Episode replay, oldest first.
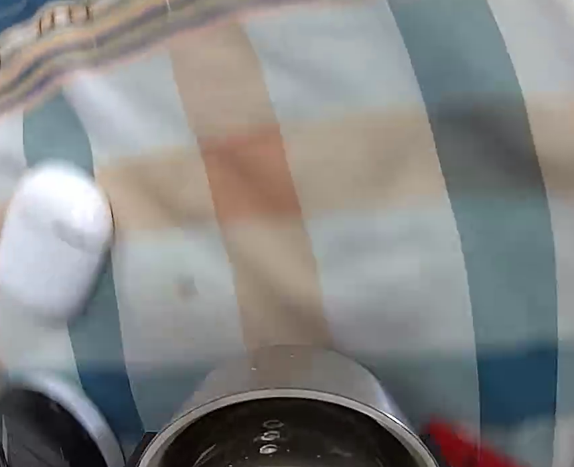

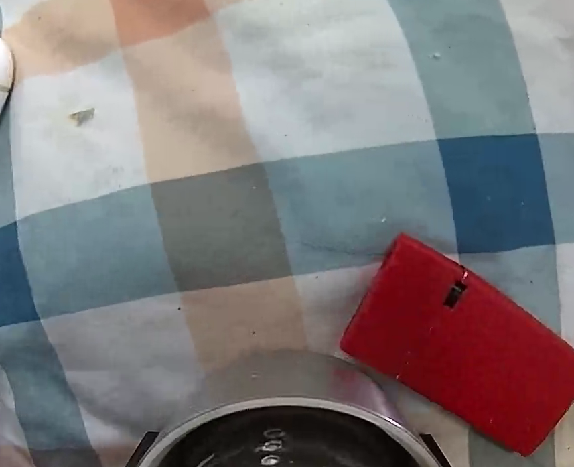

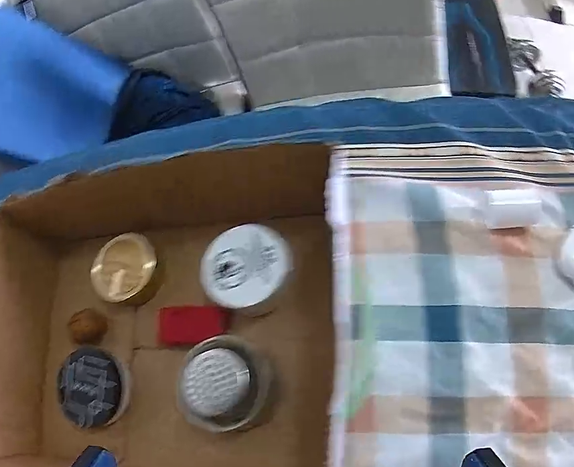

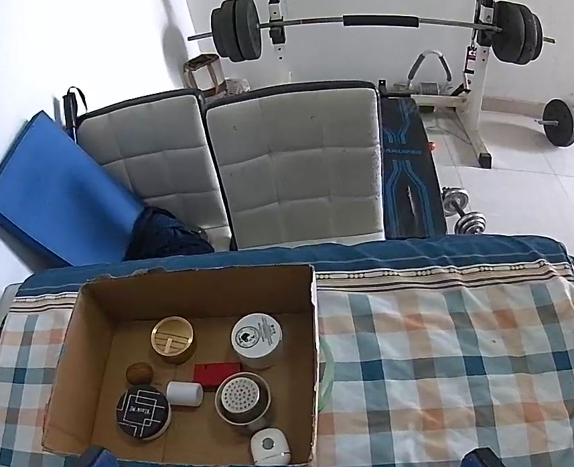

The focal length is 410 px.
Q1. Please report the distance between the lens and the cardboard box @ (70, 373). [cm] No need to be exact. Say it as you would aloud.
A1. forty-eight centimetres

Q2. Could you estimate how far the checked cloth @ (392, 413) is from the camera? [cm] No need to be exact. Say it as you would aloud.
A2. forty-eight centimetres

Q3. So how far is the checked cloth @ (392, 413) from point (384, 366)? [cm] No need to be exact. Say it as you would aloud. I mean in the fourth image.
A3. seven centimetres

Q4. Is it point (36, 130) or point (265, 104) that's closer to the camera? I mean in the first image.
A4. point (265, 104)

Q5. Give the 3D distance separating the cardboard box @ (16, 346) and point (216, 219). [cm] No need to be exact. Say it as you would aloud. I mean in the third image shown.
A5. twenty-four centimetres

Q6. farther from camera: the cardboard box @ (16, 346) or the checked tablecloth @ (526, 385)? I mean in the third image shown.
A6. the cardboard box

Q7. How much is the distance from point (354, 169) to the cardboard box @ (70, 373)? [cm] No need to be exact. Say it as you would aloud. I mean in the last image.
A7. seventy-six centimetres

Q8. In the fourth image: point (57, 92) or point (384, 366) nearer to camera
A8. point (384, 366)

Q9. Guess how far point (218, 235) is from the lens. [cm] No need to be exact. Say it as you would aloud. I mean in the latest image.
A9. one hundred eighteen centimetres

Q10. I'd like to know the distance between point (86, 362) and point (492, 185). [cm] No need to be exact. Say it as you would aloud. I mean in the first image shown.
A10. sixteen centimetres

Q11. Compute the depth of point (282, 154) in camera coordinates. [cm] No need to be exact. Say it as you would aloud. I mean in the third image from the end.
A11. eleven centimetres

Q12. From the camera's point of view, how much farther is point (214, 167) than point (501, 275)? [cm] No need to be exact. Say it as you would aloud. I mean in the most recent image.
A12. forty-nine centimetres

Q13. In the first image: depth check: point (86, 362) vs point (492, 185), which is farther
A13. point (86, 362)

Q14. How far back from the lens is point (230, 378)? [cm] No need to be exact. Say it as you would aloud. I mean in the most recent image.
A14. forty-nine centimetres

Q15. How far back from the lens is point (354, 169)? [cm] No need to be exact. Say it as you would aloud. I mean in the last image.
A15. ninety-eight centimetres

